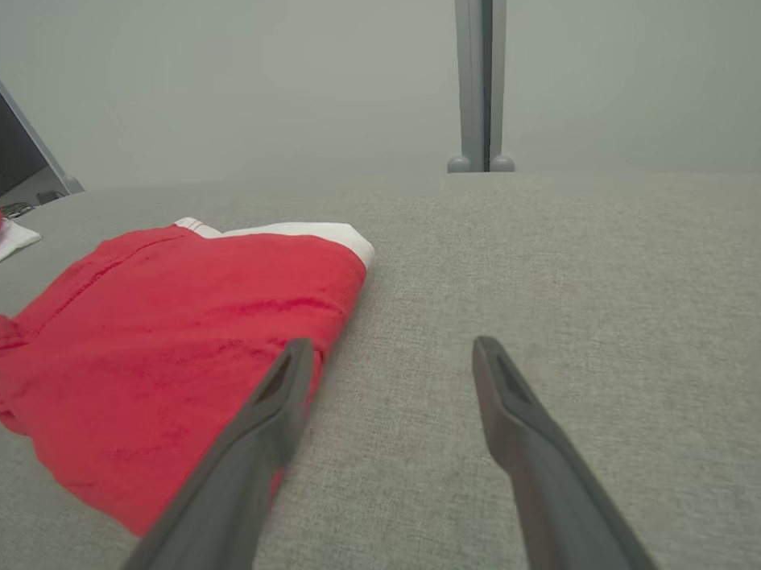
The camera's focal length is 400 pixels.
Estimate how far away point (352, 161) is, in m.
0.73
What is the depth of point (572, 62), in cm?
52.6
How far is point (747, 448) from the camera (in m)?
0.14
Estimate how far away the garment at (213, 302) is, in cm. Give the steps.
True size ~ 16.5 cm
Edge pixels: (36, 449), (310, 223)
Size in the image = sqrt((310 - 36)**2 + (449 - 223)**2) = 355 px
Distance = focal length * true size / size in the image = 400 * 16.5 / 355 = 18.6 cm
